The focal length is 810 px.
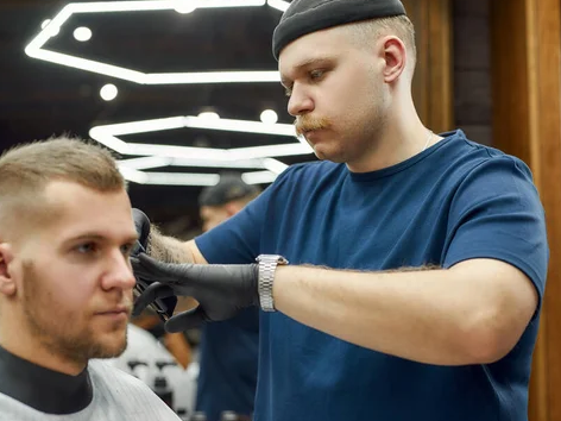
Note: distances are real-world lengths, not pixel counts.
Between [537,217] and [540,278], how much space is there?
0.13 metres

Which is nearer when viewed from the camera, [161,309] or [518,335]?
[518,335]

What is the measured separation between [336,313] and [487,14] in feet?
7.73

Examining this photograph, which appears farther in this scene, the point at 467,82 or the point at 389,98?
the point at 467,82

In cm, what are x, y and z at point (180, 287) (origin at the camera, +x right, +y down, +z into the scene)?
(-21, 16, 164)

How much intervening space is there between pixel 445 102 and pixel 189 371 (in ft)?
5.88

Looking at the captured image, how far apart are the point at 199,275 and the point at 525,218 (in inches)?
25.3

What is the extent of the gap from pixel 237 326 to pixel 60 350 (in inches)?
70.7

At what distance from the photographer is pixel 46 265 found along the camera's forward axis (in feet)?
4.53

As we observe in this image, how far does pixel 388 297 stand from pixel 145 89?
10.5ft

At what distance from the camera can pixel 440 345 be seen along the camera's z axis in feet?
4.68

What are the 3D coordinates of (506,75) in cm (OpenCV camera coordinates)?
(93, -55, 331)

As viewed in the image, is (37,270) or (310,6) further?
(310,6)

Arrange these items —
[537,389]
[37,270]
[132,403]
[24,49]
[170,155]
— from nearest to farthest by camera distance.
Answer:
[37,270] < [132,403] < [537,389] < [24,49] < [170,155]

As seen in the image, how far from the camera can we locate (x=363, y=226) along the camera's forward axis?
5.68ft

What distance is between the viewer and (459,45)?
135 inches

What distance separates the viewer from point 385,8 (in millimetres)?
1762

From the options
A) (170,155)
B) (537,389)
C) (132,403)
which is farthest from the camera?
(170,155)

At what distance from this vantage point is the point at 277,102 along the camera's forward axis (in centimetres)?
447

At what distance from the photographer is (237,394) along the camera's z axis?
127 inches

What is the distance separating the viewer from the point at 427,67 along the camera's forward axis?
3292 mm

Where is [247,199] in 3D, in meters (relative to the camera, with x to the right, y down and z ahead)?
(-0.15, -0.05, 3.65)

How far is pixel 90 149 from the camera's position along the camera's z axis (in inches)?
59.9
